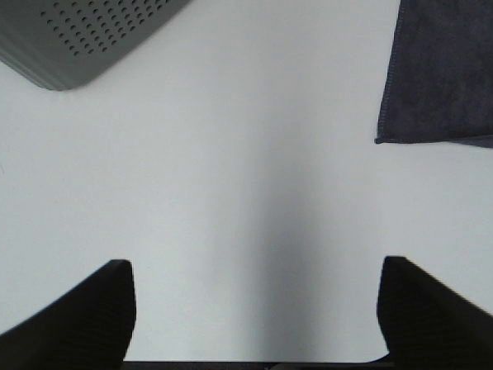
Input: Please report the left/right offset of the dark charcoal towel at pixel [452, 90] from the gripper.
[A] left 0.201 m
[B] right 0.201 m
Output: [B]
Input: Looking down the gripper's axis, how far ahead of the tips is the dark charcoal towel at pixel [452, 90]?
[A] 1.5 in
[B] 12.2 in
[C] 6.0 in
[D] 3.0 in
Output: [B]
